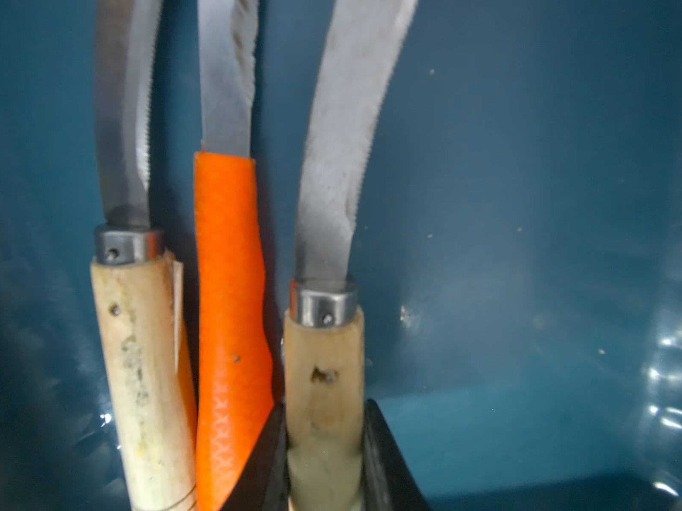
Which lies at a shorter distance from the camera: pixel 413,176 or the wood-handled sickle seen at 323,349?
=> The wood-handled sickle seen at 323,349, I think.
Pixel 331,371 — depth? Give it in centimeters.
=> Roughly 6.6 cm from the viewpoint.
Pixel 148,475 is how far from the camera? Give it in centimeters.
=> 8.4 cm from the camera.
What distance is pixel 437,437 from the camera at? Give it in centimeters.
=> The depth is 11.0 cm.
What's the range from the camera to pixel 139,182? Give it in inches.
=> I'd say 3.0 in.
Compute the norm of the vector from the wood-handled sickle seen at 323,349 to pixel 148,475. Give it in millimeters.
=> The distance is about 72 mm.
